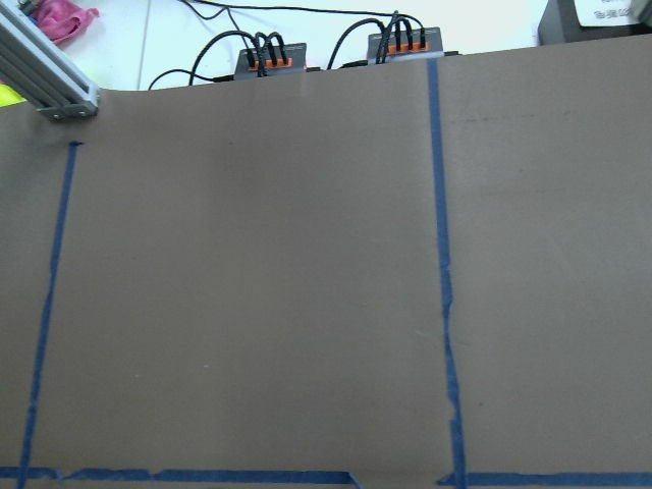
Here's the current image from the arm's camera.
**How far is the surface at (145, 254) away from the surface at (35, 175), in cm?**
17.5 centimetres

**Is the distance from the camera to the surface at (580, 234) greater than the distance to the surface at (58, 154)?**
no

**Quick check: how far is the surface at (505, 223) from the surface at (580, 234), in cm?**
6.4 centimetres

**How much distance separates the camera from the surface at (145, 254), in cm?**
48.2 centimetres

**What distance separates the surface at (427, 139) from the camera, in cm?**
47.0 centimetres

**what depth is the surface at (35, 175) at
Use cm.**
53.0 centimetres

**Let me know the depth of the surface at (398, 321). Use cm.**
42.4 centimetres

